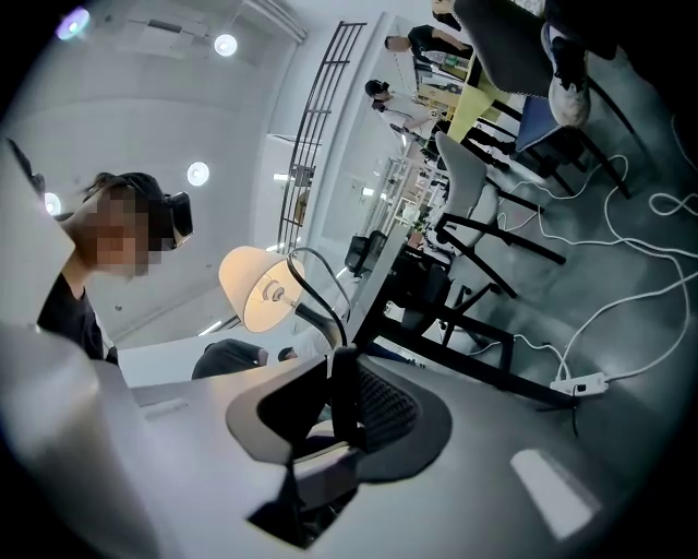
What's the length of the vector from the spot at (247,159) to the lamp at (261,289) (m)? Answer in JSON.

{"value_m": 5.06}

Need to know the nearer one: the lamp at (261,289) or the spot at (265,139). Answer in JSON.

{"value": "lamp at (261,289)"}

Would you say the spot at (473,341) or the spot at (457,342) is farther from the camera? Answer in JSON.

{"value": "spot at (457,342)"}

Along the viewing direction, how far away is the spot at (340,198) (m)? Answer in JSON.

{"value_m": 3.49}

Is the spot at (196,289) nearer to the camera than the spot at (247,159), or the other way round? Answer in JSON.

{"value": "spot at (247,159)"}

